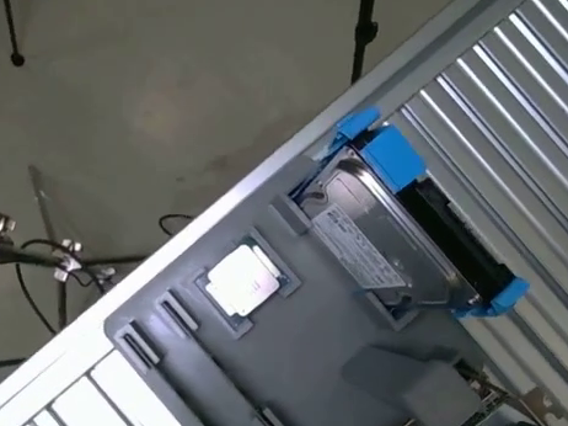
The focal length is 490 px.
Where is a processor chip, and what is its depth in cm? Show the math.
Location: (246, 278)
Edge pixels: (217, 306), (271, 258)
Size in the image = sqrt((271 - 217)^2 + (306 - 258)^2) = 72 px
Physical size: about 5.3 cm
Distance = focal length * physical size / size in the image = 490 * 5.3 / 72 = 36.1 cm
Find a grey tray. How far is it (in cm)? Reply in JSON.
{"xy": [338, 335], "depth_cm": 36.9}
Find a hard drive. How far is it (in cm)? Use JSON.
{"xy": [382, 243], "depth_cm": 25.9}
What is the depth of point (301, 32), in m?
1.289
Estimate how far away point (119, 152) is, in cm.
126.2
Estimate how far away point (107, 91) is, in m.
1.272
